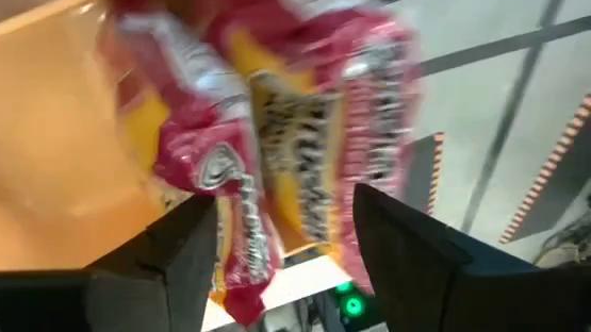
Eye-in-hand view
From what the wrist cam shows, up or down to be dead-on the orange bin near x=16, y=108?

up

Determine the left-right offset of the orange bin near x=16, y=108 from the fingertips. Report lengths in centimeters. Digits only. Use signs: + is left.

13.0

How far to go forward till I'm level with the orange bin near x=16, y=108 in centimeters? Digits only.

6.8

